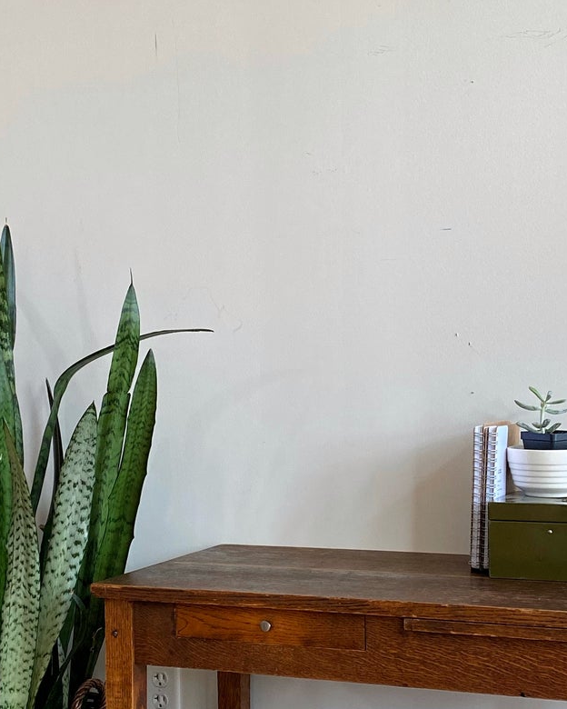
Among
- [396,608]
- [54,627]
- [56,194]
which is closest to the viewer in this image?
[396,608]

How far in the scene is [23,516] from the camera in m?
2.18

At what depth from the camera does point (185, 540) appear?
2.60 meters

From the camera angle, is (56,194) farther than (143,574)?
Yes

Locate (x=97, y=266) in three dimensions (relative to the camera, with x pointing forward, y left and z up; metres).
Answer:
(2.69, 0.39, 0.18)

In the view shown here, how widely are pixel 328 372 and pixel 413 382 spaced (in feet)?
0.57

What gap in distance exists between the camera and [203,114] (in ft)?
8.52

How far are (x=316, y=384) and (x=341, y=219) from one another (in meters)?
0.32

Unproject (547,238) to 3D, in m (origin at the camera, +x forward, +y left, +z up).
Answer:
(2.33, -0.47, 0.20)

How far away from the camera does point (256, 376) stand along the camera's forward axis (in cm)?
254

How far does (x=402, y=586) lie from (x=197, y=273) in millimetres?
869

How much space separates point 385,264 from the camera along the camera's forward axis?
2.44m

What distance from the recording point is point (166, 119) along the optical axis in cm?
263

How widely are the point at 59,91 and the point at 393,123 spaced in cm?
75

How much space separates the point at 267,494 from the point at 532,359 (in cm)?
59

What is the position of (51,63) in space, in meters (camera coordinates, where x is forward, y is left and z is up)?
(2.74, 0.49, 0.60)

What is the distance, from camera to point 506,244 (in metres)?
2.35

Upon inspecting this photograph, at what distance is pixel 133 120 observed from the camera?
105 inches

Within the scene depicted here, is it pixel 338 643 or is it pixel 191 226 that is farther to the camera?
pixel 191 226

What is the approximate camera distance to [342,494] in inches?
97.3

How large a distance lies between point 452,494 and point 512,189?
0.57 m

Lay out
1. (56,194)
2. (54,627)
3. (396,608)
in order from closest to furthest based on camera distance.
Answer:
1. (396,608)
2. (54,627)
3. (56,194)
